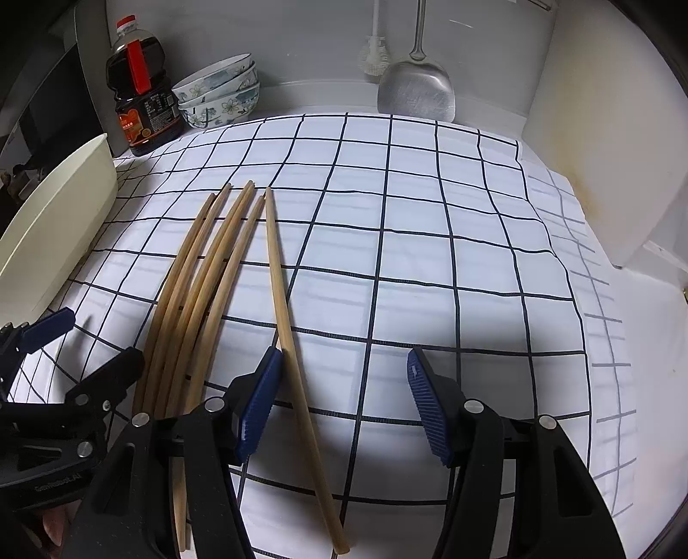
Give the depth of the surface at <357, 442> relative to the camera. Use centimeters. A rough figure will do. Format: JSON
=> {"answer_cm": 10}
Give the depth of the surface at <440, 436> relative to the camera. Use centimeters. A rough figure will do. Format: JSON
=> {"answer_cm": 7}
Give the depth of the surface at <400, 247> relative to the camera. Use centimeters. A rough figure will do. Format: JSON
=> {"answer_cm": 16}
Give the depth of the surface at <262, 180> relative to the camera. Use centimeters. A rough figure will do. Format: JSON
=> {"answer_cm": 21}
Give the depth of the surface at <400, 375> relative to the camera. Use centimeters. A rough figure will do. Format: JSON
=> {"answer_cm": 12}
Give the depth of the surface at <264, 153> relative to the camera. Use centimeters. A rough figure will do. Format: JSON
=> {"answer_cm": 23}
